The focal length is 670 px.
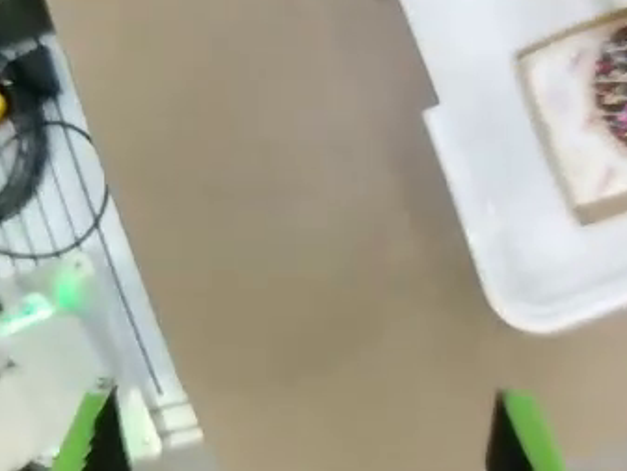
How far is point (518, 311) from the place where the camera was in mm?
467

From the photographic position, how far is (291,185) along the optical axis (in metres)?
0.508

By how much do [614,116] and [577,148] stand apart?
42 mm

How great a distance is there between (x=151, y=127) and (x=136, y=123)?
1.3cm

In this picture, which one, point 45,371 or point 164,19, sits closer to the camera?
point 164,19

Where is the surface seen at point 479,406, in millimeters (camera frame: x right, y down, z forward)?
(130, 133, 506)

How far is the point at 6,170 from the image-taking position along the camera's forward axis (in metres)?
0.694

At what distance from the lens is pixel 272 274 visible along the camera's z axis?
1.700ft

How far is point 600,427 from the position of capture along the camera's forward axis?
0.495 metres

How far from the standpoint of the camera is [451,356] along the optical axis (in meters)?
0.504

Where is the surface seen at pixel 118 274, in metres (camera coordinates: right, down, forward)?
(-0.207, 0.042, 0.696)

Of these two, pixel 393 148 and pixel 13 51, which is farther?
pixel 13 51

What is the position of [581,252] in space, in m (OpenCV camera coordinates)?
(0.198, 0.013, 0.473)

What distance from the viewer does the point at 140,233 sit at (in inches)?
20.90

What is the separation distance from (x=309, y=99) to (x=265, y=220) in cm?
9.8

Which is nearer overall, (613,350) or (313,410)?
(613,350)

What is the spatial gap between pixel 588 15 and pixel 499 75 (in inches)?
3.32

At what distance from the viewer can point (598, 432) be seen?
0.495 meters

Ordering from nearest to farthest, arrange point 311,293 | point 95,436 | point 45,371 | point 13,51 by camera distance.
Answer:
point 95,436, point 311,293, point 45,371, point 13,51

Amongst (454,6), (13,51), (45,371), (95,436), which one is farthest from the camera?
(13,51)

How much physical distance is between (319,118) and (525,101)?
6.04 inches

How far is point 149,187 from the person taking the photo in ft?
1.725

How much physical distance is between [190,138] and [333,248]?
140mm
